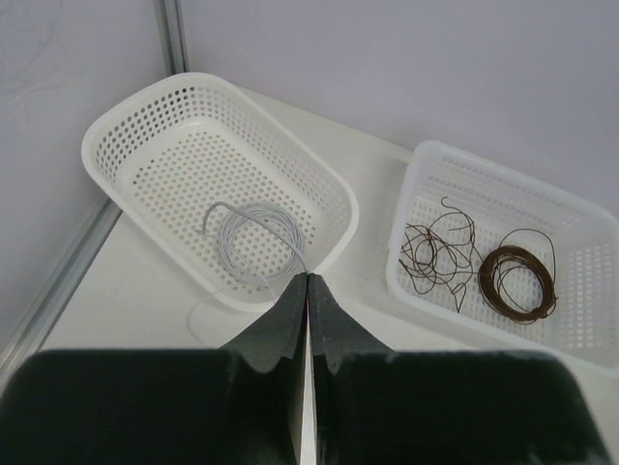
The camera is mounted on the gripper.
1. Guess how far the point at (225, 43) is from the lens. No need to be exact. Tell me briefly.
The point at (225, 43) is at a depth of 61cm.
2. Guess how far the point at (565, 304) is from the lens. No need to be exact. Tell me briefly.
The point at (565, 304) is at a depth of 60cm.
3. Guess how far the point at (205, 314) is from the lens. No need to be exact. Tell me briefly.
The point at (205, 314) is at a depth of 51cm.
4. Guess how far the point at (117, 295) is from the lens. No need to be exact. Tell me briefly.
The point at (117, 295) is at a depth of 50cm.
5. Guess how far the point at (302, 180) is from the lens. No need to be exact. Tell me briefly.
The point at (302, 180) is at a depth of 58cm.
